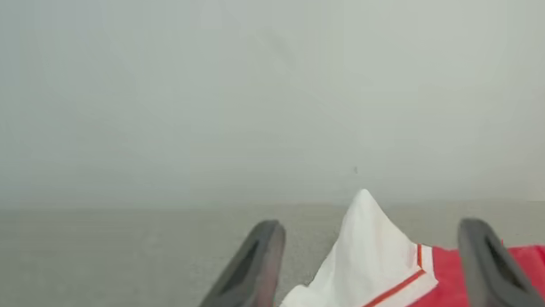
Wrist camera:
Operator: the depth at the surface at (461, 141)? Roughly is fine.
Robot: 27 inches
Operator: Depth-wise, how much farther is the surface at (324, 88) than the surface at (54, 38)? Roughly is fine.
Robot: 3 inches
Operator: Of the surface at (288, 7) and the surface at (216, 157), which lies nearer to the camera?
Robot: the surface at (288, 7)
